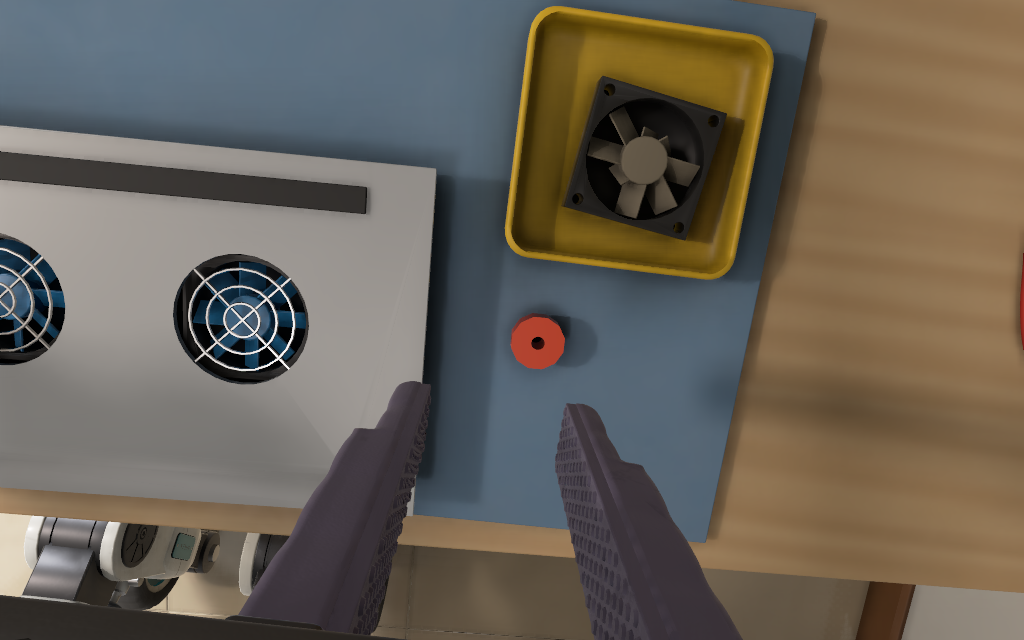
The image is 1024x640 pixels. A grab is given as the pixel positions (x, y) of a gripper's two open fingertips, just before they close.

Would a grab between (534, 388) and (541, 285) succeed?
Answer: Yes

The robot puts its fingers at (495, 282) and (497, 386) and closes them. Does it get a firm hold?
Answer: No

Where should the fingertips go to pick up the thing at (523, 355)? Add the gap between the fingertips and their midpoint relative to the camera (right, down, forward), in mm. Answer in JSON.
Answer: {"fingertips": [[492, 351], [581, 323]], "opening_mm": 48, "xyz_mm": [13, 9, 306]}

